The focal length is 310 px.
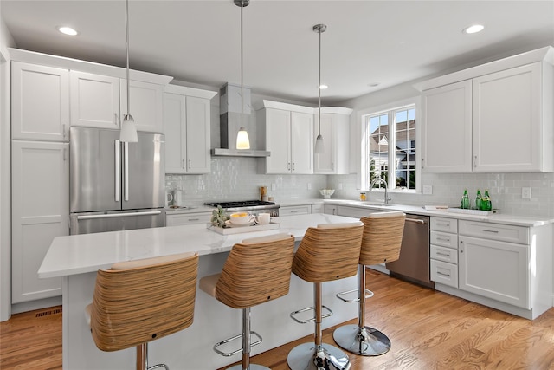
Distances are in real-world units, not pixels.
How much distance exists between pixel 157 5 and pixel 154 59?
1.20m

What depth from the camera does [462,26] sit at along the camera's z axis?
2.84 metres

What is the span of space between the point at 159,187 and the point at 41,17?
1850 millimetres

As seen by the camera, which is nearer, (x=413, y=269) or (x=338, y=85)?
(x=413, y=269)

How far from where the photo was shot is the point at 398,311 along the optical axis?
10.0 ft

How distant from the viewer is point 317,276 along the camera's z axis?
6.48 feet

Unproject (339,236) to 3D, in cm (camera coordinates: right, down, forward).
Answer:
(40, 33, 199)

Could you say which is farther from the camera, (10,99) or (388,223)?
(10,99)

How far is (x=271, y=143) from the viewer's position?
16.3ft

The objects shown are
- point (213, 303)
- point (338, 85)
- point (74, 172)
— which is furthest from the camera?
point (338, 85)

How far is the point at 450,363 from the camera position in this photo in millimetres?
2201

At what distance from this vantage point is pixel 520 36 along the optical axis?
3055 mm

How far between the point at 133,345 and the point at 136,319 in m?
0.12

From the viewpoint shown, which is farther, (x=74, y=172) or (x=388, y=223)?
(x=74, y=172)

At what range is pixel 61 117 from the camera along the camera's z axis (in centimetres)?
319

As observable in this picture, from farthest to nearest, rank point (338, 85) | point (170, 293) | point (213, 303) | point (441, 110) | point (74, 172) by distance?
point (338, 85)
point (441, 110)
point (74, 172)
point (213, 303)
point (170, 293)

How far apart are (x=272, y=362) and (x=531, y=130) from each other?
10.4 ft

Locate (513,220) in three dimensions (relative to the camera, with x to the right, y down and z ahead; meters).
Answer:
(2.23, 0.33, 2.95)

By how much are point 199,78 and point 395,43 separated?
2.54 metres

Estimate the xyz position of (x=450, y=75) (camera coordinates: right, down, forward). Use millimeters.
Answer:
(2007, -1261, 3611)

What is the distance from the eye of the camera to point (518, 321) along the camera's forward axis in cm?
286

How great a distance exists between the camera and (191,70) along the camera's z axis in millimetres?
4012

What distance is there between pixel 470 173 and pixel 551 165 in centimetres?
79
